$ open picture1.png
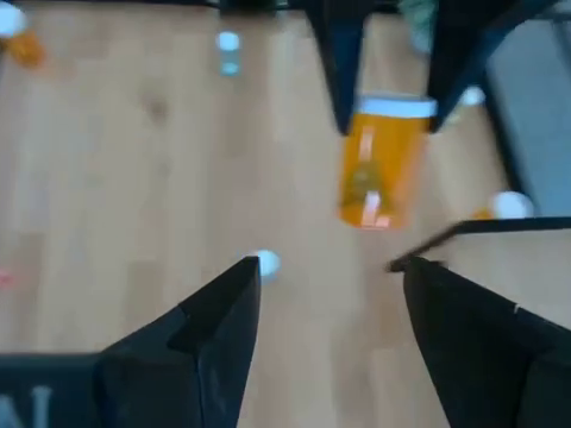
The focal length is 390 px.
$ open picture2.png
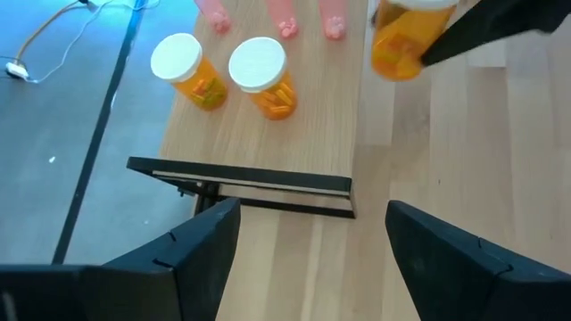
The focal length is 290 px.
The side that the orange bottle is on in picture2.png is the right.
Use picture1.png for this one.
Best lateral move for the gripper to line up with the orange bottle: right.
